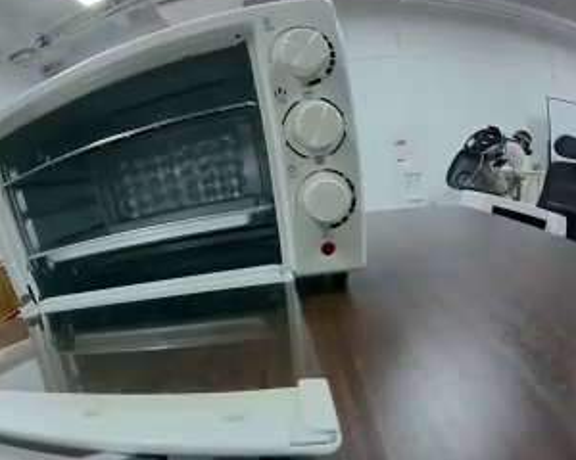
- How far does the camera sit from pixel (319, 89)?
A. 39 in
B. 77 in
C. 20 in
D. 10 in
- D
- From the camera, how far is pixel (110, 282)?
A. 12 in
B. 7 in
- A
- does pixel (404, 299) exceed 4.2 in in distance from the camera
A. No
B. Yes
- B
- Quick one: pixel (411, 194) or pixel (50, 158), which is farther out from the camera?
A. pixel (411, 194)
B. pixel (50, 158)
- A
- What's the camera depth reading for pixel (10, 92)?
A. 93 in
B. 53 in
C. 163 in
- A
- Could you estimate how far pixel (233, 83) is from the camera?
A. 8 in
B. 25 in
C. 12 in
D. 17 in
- C
